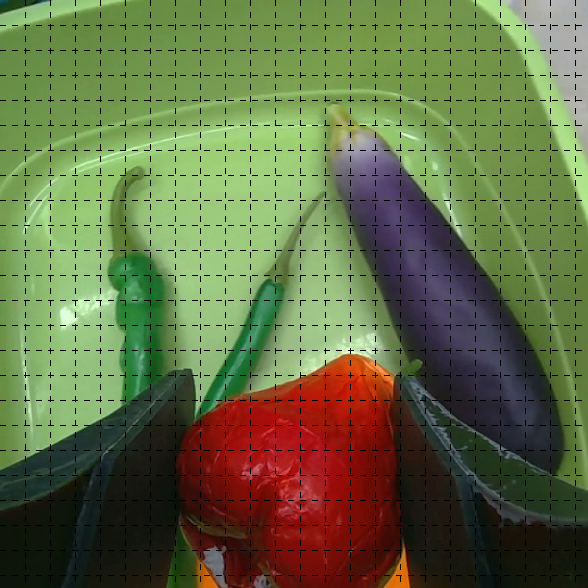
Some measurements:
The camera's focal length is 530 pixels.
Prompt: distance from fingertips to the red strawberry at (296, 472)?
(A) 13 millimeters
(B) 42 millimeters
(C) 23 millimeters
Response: (B)

